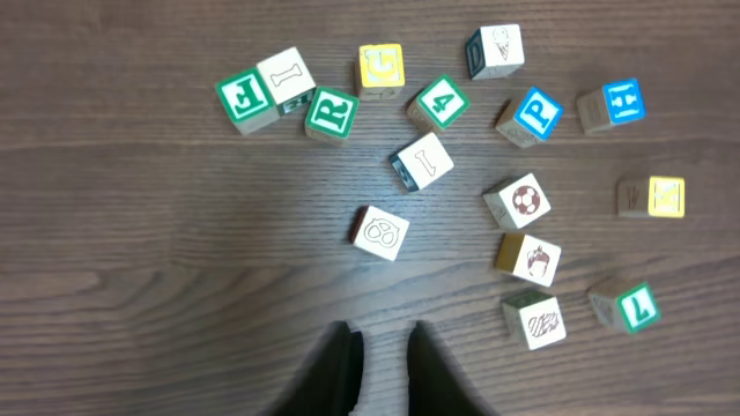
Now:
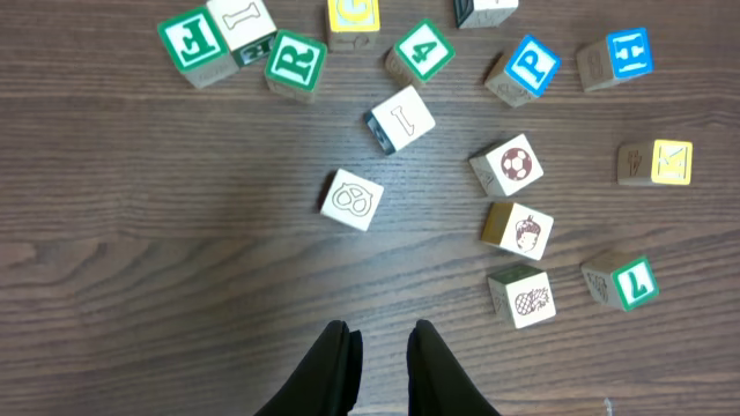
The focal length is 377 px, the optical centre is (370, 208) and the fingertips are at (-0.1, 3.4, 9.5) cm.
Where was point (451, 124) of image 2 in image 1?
[466, 163]
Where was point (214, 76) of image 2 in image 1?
[259, 125]
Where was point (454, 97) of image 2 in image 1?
[469, 139]
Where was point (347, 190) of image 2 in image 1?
[377, 224]
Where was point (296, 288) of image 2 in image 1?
[329, 312]
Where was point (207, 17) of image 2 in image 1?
[257, 77]
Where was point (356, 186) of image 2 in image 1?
[384, 221]
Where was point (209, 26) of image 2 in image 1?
[259, 83]
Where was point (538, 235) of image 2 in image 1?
[547, 263]
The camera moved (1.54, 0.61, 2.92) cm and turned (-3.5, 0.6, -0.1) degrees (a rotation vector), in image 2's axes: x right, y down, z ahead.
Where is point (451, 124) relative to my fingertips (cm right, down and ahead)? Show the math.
Same point in image 1: (466, 163)
Lens distortion: small
Corrected for the turn = (466, 163) rotated by (3.5, -0.6, 0.1) degrees = (463, 140)
Disparity in y = 140 - 124 = 16 px
Pixels from centre = 140 - 208 = -68 px
Depth = (focal length * move down - pixels from centre * move ahead) / disparity = (377 * 0.61 - (-68) * 2.92) / 16 = (229.97 - (-198.56)) / 16 = 428.53 / 16 = 26.8 cm
Right of the camera = (x - centre x) * depth / focal length = (451 - 370) * 26.8 / 377 = 5.8 cm
Down from the camera = (y - centre y) * depth / focal length = (124 - 208) * 26.8 / 377 = -6.0 cm
From the fingertips = (right, down, depth) - fingertips = (5.8, -6.0, 26.8) - (-0.1, 3.4, 9.5) = (5.9, -9.4, 17.3) cm
Between the fingers? no
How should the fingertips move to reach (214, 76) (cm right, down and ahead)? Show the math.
Same point in image 1: (259, 125)
Lens distortion: small
Corrected for the turn = (259, 125) rotated by (3.5, -0.6, 0.1) degrees = (253, 100)
Disparity in x = 253 - 214 = 39 px
Pixels from centre = 253 - 370 = -117 px
Depth = (focal length * move right - pixels from centre * move ahead) / disparity = (377 * 1.54 - (-117) * 2.92) / 39 = (580.58 - (-341.64)) / 39 = 922.22 / 39 = 23.6 cm
Right of the camera = (x - centre x) * depth / focal length = (214 - 370) * 23.6 / 377 = -9.8 cm
Down from the camera = (y - centre y) * depth / focal length = (76 - 208) * 23.6 / 377 = -8.3 cm
From the fingertips = (right, down, depth) - fingertips = (-9.8, -8.3, 23.6) - (-0.1, 3.4, 9.5) = (-9.7, -11.7, 14.1) cm
Between the fingers? no
